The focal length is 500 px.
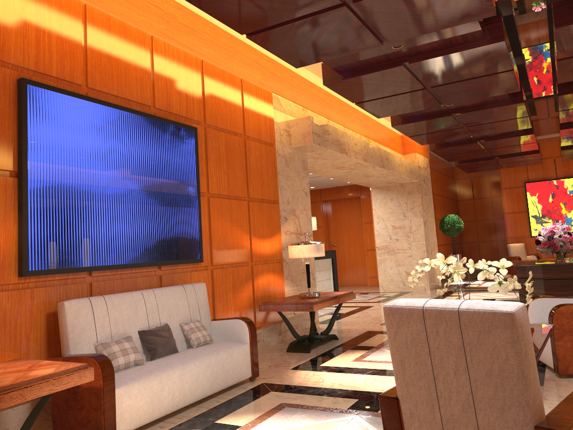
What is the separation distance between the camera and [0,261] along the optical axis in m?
3.41

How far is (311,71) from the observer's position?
27.5 feet

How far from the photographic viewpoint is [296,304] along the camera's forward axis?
5.65 m

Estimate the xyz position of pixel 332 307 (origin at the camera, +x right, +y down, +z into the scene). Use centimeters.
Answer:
(93, 229, 1015)

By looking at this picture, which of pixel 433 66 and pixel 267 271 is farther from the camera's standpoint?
pixel 267 271

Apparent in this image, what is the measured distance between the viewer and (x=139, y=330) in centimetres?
402

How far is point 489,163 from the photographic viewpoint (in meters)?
14.1

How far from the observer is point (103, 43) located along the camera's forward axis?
444cm

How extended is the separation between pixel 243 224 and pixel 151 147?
1.72 meters

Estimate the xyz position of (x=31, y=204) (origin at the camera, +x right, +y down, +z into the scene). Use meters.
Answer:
(-1.85, 0.07, 3.60)

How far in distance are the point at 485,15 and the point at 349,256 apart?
36.5ft

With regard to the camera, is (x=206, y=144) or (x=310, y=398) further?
(x=206, y=144)

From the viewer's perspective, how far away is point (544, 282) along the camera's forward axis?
769 cm

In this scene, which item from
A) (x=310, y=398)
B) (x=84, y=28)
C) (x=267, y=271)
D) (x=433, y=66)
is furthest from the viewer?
(x=267, y=271)

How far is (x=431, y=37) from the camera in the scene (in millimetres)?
5354

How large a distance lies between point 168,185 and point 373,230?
10.4 metres

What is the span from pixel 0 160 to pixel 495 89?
626cm

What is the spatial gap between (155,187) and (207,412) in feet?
6.81

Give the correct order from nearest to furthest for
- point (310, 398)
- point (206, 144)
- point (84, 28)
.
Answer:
point (310, 398) < point (84, 28) < point (206, 144)

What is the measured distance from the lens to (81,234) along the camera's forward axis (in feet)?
12.9

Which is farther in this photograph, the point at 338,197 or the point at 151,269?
the point at 338,197

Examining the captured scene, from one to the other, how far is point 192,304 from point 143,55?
2.46m

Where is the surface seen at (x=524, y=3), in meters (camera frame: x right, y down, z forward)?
(3.08, -2.48, 6.42)
